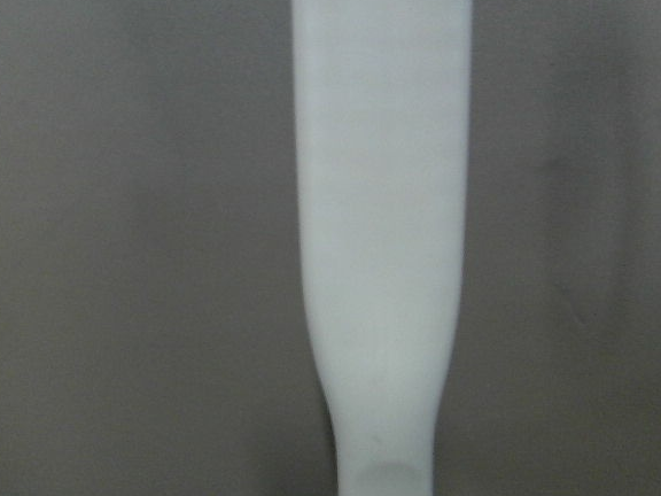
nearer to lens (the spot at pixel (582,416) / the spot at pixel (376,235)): The spot at pixel (376,235)
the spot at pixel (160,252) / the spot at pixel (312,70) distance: 170 millimetres
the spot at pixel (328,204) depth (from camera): 110 millimetres
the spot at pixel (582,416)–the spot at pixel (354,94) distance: 214 millimetres
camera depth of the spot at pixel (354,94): 105 millimetres
